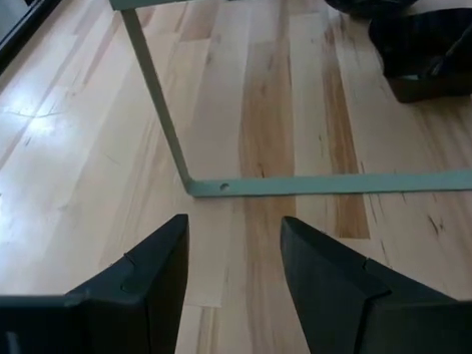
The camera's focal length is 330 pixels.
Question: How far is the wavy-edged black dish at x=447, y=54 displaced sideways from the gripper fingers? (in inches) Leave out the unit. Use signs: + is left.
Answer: -7.4

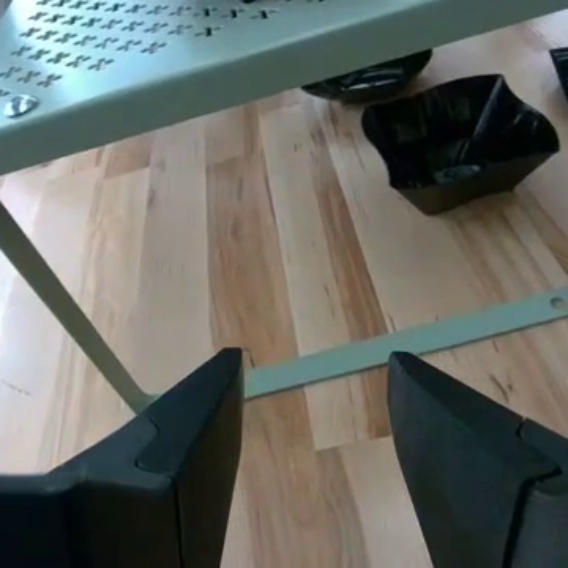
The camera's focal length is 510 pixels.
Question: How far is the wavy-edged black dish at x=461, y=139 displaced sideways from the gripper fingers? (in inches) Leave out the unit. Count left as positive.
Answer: -4.0

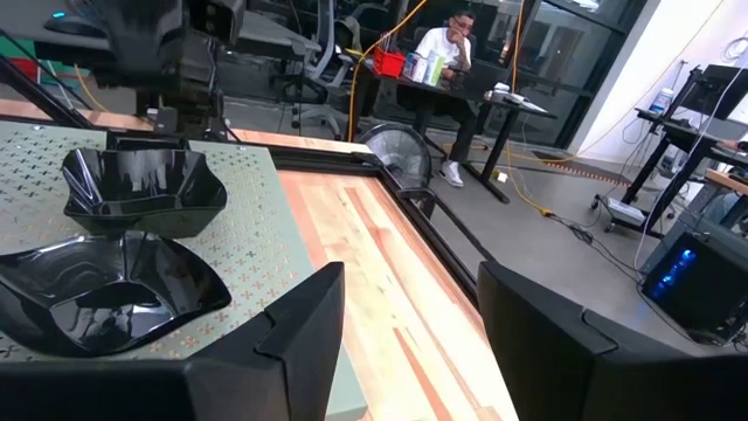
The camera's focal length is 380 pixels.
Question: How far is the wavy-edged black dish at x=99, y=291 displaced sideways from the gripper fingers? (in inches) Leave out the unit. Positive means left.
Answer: +6.3

